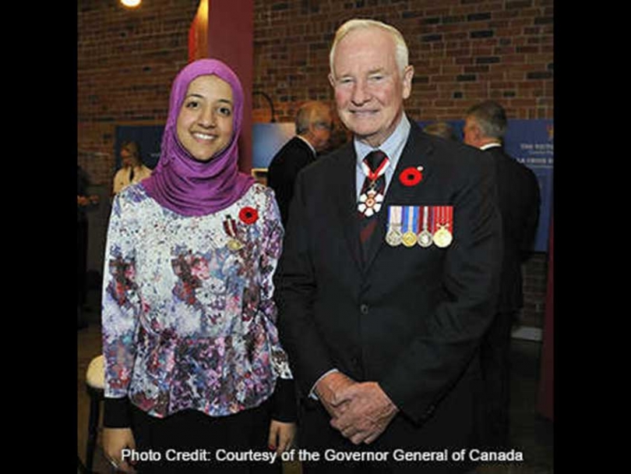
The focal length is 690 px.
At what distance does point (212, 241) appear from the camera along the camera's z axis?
184 centimetres

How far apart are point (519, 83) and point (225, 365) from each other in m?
4.86

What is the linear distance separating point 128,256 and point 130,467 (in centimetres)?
58

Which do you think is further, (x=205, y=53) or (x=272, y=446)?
(x=205, y=53)

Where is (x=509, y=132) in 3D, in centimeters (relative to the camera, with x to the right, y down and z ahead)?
(166, -89, 591)

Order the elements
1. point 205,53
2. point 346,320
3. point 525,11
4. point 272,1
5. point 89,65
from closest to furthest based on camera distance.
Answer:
point 346,320 < point 205,53 < point 525,11 < point 272,1 < point 89,65

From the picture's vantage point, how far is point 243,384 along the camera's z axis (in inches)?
73.7

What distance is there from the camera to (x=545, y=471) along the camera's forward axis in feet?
11.2

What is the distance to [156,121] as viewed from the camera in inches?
333

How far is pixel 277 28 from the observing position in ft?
24.2

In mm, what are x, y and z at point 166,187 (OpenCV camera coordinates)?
(-407, -135, 1878)

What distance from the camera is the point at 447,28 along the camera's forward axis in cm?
630

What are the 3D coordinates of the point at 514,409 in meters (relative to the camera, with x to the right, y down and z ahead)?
(1.25, 1.08, 4.32)

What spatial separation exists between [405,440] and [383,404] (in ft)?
0.51

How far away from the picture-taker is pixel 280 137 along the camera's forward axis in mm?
7062

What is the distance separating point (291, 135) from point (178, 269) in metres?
5.24

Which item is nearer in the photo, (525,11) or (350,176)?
(350,176)

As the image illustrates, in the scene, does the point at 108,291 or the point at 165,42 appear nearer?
the point at 108,291

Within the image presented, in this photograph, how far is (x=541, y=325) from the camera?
6.04 meters

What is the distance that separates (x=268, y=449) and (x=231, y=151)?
33.3 inches

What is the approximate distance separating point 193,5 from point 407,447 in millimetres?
7196

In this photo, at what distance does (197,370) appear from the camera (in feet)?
6.08

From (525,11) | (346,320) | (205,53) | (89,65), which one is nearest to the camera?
(346,320)
